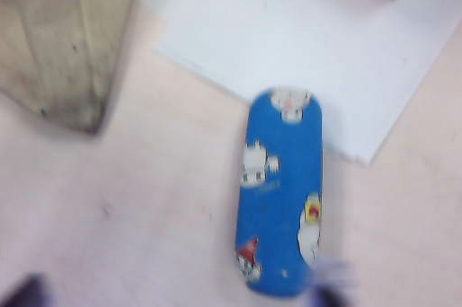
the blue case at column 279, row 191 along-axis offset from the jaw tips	16.7 cm
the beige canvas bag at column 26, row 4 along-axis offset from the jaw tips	30.2 cm
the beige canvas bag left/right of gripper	left
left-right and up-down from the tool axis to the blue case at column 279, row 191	right by 5.3 cm, down by 12.1 cm
